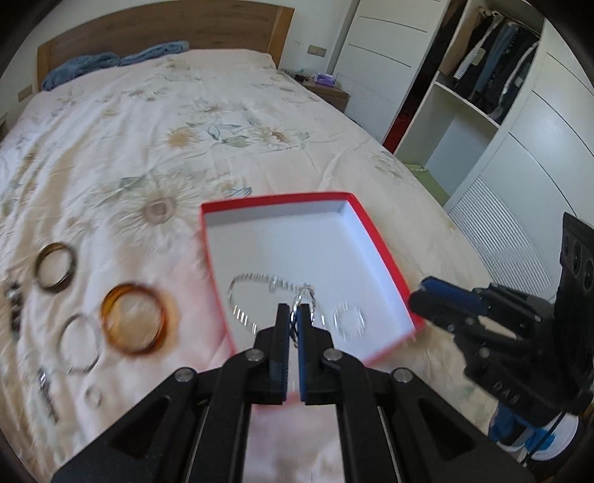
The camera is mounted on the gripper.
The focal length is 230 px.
Is the spot at <337, 216> nearer than 10 centimeters to the camera or not? (yes/no) -> no
Check if the spot at <283, 256> is closer to camera than the spot at <398, 144>. (yes/no) -> yes
Compare the depth of the spot at <436, 100> and the spot at <436, 127>. Which is farther? -> spot at <436, 127>
Where along the depth axis is the spot at <173, 110>, counting from the camera? (in centimetres) Number only. -> 43.3
